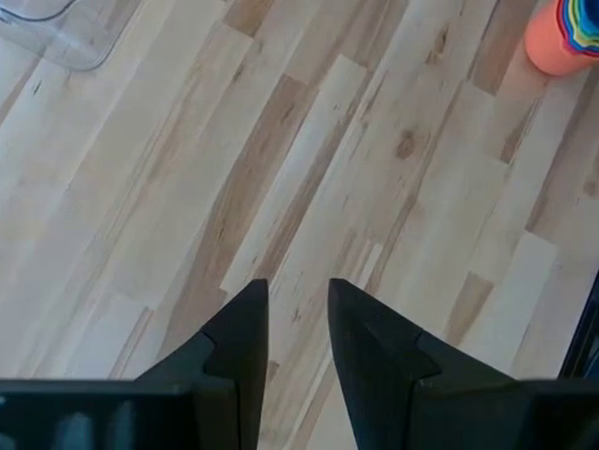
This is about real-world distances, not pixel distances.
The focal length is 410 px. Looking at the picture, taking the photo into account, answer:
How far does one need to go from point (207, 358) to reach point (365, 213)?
0.38 m

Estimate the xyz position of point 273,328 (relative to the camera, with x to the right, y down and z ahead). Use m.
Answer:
(-0.026, 0.102, 0.401)

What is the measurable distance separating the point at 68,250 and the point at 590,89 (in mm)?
599

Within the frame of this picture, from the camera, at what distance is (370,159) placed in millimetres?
437

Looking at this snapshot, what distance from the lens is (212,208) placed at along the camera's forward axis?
15.87 inches

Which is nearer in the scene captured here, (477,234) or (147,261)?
(147,261)

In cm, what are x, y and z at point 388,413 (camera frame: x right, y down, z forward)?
(1.5, 3.2, 6.9)

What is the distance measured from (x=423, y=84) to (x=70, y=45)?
377 mm

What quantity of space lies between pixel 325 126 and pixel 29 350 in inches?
14.43

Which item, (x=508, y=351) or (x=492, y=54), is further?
(x=492, y=54)

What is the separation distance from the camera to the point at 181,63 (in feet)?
1.35

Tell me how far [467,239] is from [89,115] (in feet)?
1.36

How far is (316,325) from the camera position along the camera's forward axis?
408 mm

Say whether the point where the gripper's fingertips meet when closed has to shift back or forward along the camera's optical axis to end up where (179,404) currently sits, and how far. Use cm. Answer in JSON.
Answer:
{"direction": "back", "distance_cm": 7.5}

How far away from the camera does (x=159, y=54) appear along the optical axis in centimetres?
41.0

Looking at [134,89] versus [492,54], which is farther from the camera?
[492,54]

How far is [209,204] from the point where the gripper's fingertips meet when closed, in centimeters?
31.0

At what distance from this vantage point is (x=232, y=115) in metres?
0.42

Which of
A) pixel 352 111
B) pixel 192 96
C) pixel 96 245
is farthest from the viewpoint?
pixel 352 111

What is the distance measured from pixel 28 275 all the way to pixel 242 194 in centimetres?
22.2

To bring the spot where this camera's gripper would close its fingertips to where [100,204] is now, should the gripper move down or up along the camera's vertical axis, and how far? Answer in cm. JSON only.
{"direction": "up", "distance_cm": 4.1}

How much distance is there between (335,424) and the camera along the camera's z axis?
40.1cm

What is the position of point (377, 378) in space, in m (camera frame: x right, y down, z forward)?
(0.014, 0.027, 0.073)

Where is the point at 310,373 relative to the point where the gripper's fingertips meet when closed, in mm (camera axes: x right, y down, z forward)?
(9, 127, 292)

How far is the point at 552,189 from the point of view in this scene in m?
0.47

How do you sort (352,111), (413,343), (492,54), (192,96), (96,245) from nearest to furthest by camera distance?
(413,343) → (96,245) → (192,96) → (352,111) → (492,54)

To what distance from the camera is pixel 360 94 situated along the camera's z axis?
44.3 cm
